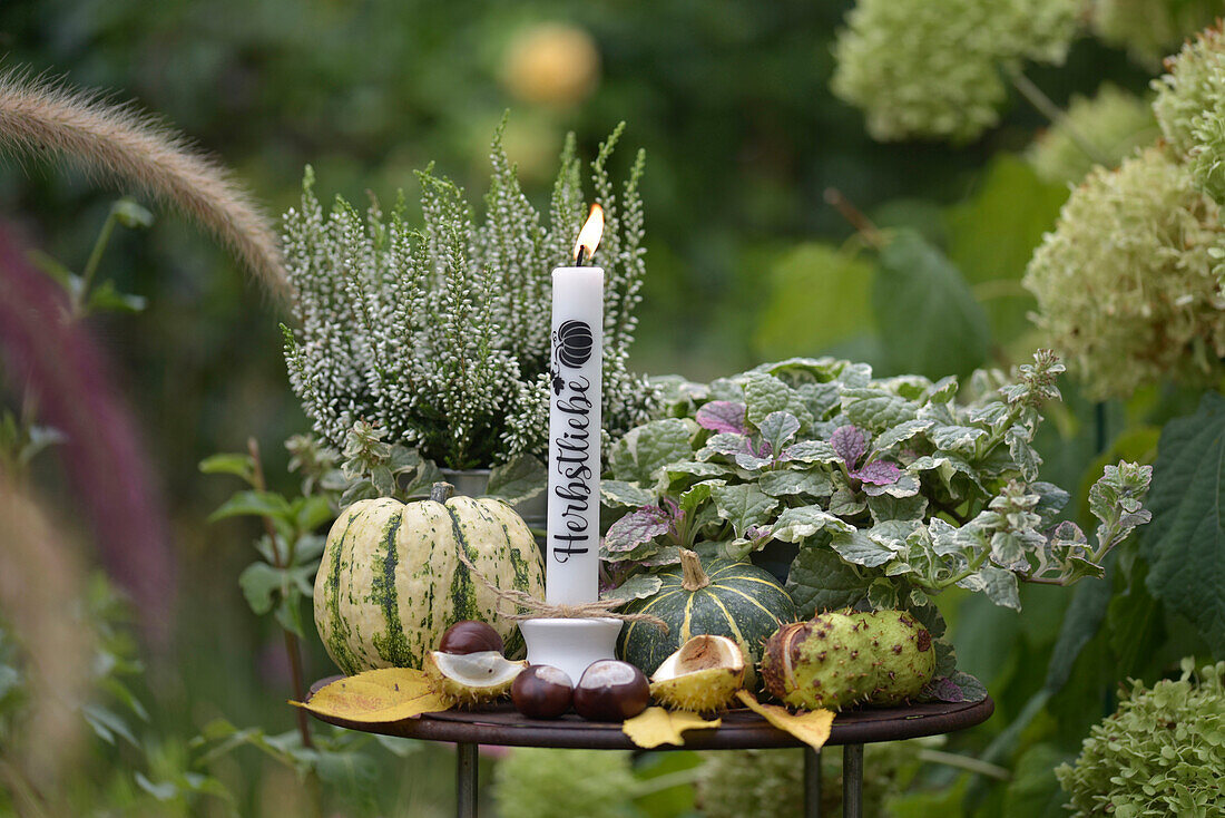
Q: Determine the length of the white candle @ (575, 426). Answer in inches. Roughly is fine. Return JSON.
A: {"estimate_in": 7}
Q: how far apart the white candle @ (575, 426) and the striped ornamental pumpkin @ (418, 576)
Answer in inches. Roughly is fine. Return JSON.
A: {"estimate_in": 4}
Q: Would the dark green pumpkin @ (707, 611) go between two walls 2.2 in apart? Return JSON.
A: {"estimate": false}
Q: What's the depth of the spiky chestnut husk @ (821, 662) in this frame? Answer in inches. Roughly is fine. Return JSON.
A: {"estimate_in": 28}
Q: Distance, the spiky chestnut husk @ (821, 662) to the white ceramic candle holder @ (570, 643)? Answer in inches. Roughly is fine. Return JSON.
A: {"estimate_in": 4}
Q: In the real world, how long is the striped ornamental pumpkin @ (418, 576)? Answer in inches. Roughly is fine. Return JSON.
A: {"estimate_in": 4}
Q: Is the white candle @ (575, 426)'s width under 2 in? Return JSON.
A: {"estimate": true}
